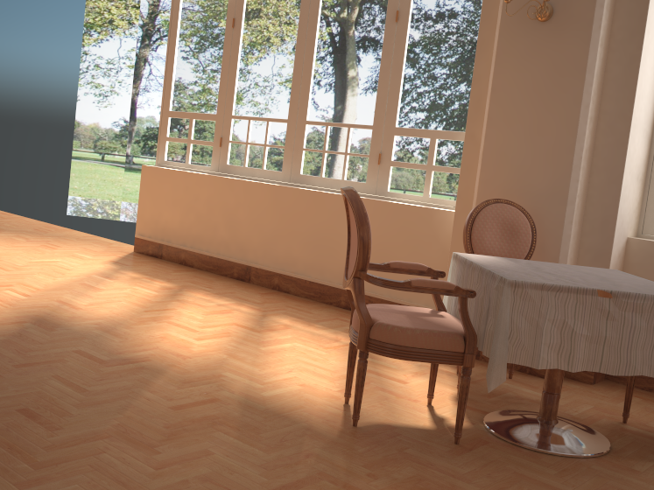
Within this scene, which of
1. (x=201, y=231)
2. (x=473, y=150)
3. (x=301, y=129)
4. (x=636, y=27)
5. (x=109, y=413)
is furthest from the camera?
(x=201, y=231)

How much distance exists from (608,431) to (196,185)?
4.09 m

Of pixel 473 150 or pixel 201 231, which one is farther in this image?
pixel 201 231

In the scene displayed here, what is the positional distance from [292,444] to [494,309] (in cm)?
88

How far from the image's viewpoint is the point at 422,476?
266 cm

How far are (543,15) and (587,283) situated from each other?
6.09ft

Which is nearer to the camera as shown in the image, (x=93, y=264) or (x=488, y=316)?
(x=488, y=316)

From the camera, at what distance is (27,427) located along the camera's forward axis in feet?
8.69

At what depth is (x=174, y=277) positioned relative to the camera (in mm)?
5962

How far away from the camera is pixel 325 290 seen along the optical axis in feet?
18.5

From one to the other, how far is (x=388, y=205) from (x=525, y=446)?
2.48m

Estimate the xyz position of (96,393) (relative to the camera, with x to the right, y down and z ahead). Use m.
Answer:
(-0.92, 0.59, 3.08)

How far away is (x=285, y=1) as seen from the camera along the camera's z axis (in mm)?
6077

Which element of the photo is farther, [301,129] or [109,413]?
[301,129]

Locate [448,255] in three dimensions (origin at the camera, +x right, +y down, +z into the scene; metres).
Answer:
(0.78, 0.07, 4.98)

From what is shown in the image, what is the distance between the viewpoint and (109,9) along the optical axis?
12.5 m

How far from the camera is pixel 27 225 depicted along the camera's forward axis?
8.07m

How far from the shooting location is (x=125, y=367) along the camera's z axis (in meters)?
3.49

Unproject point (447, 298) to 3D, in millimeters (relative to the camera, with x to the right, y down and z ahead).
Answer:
(549, 244, 3554)

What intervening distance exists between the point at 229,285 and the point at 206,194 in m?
0.95

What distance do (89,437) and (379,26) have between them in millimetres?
3813

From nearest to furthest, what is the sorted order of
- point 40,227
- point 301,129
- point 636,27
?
1. point 636,27
2. point 301,129
3. point 40,227

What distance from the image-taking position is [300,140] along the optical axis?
5973 mm
